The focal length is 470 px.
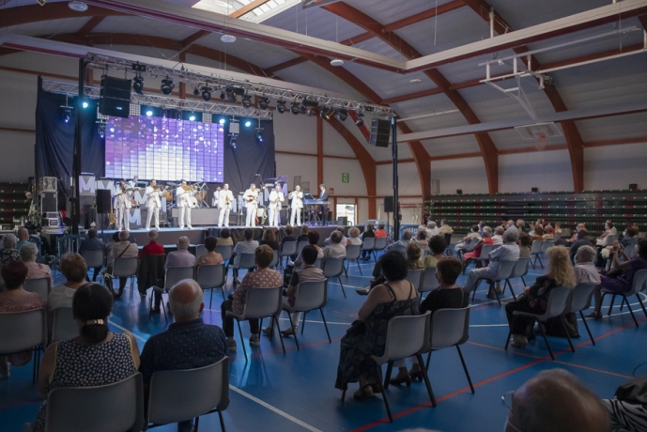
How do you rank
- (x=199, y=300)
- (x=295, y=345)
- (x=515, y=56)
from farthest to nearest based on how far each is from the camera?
1. (x=515, y=56)
2. (x=295, y=345)
3. (x=199, y=300)

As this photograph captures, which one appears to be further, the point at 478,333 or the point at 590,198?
the point at 590,198

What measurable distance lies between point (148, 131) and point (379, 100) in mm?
10039

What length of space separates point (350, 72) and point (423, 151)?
5946 mm

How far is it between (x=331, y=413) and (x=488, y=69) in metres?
13.0

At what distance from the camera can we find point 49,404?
6.97ft

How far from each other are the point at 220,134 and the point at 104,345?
17.4 metres

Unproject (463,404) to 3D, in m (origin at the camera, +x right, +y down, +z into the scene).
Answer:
(1.09, 1.47, 3.73)

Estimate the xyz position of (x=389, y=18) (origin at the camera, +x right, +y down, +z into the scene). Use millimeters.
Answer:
(2162, -6517, 15674)

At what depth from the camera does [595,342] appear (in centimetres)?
544

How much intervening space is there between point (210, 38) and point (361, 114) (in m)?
6.58

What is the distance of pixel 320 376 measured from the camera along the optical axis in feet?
14.3

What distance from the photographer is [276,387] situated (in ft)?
13.3

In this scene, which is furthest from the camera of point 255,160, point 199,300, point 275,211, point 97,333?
point 255,160

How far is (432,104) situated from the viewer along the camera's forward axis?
2043 cm

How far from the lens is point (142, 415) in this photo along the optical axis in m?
2.43

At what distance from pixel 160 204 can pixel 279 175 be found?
860 cm

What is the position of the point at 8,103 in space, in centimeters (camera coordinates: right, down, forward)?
(-1064, -380, 1581)

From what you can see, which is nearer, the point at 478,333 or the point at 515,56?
the point at 478,333

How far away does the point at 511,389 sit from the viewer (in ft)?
13.2

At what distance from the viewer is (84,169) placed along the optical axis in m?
15.8

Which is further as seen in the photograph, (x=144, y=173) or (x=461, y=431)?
(x=144, y=173)

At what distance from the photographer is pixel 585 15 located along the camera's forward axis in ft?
34.9
